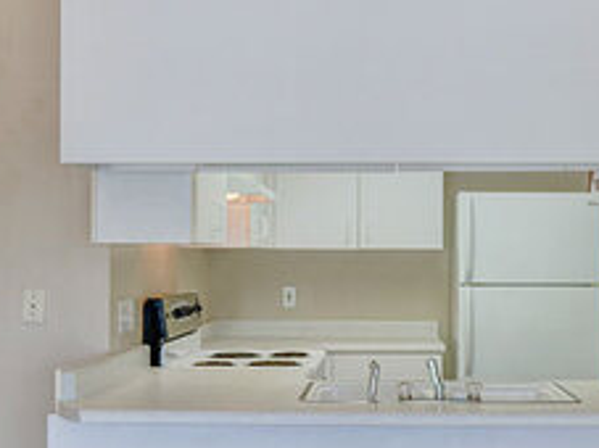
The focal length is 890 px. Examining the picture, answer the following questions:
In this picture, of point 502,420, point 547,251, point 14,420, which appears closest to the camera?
point 502,420

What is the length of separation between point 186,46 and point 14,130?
738 mm

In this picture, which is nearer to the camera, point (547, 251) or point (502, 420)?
point (502, 420)

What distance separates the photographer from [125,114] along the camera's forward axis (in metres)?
2.80

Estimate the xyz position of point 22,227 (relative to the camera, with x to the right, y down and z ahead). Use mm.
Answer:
(-920, 16, 3123)

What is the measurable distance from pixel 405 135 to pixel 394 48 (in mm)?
267

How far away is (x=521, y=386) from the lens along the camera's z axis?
2861 millimetres

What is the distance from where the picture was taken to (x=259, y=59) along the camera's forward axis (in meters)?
2.76

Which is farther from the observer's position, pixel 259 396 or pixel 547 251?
pixel 547 251

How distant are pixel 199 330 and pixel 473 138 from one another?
2273mm

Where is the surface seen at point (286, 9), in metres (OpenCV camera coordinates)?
(-0.03, -0.65, 2.75)

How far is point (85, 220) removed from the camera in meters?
3.10

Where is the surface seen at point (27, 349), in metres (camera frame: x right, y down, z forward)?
(-0.90, 0.43, 3.11)

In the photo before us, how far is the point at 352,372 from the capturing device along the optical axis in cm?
439

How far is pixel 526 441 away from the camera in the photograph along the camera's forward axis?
2474 mm

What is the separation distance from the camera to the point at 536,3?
104 inches

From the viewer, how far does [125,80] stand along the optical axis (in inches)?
110

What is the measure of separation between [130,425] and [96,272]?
660 millimetres

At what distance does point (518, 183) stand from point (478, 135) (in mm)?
2417

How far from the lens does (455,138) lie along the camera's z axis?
106 inches

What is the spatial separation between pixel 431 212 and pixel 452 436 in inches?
89.3

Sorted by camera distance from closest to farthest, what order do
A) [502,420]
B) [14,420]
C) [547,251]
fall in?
1. [502,420]
2. [14,420]
3. [547,251]
